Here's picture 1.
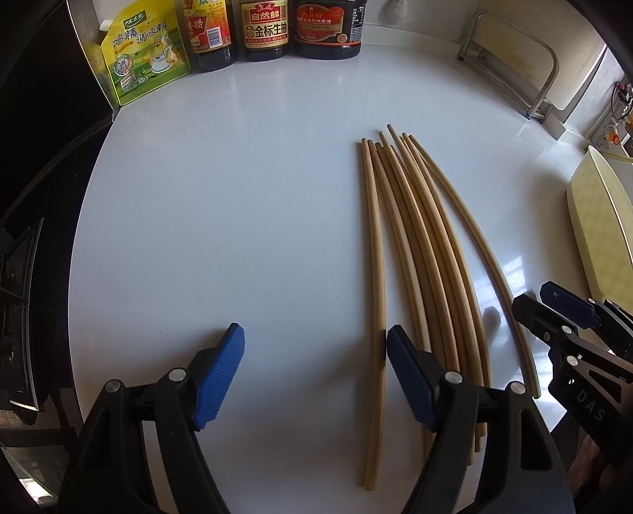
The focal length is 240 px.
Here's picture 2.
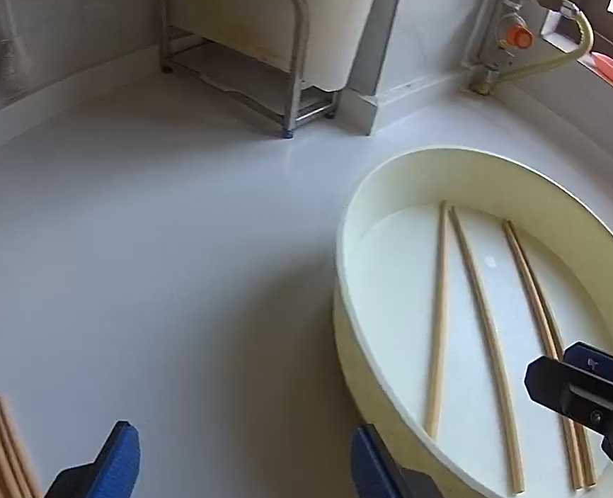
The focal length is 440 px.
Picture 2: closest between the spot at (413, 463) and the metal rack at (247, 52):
The spot at (413, 463)
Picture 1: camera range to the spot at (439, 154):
17.8 centimetres
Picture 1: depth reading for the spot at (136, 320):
12.0 centimetres
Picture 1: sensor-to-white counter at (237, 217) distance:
14.7 centimetres
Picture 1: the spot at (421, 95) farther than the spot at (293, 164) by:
5.5 centimetres
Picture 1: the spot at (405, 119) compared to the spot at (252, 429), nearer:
The spot at (252, 429)
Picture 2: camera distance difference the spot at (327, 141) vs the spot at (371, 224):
12.3 centimetres
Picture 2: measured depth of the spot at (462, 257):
33.5 centimetres
